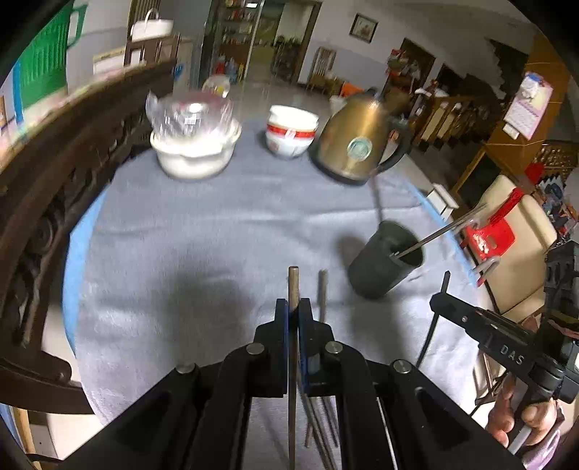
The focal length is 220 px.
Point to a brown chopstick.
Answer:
(294, 286)

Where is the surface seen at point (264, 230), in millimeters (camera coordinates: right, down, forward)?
(-40, -29, 360)

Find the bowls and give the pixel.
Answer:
(291, 130)

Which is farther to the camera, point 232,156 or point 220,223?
point 232,156

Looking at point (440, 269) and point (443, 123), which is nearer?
point (440, 269)

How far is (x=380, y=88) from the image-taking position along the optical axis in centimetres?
357.3

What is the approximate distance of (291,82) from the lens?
3.571 meters

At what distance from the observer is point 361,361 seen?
0.227 ft

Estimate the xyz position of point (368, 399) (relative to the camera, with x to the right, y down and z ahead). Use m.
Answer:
(0.023, 0.044, 0.051)

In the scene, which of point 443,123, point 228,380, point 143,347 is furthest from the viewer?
point 443,123

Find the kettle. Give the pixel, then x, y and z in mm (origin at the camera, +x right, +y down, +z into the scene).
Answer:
[356,141], at (143, -226, 416)

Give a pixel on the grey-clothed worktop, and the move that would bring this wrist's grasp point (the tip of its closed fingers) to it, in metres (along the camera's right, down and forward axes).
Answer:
(199, 235), offset (-0.138, -0.055, 0.193)

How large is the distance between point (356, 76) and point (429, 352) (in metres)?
4.932

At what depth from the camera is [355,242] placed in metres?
0.392

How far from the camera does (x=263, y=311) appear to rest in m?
0.276

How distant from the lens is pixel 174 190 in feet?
1.207

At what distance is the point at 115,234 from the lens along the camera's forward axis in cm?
28.0

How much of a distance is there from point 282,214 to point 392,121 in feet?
1.117

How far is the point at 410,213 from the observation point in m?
0.508

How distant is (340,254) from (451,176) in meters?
2.714

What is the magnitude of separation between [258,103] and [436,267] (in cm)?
294.7
